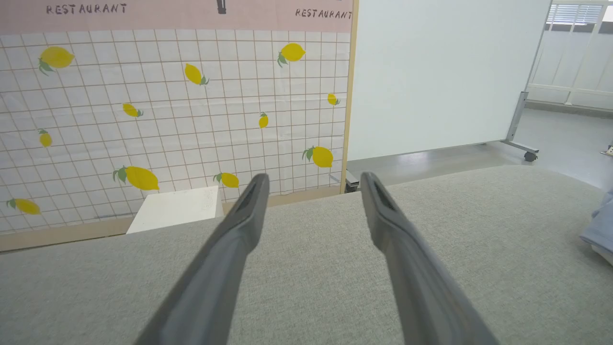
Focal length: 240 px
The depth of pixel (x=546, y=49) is 225.2 centimeters.
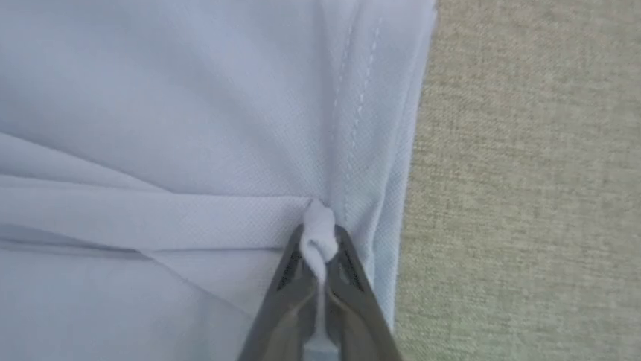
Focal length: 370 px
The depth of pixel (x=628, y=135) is 10.8 centimeters.
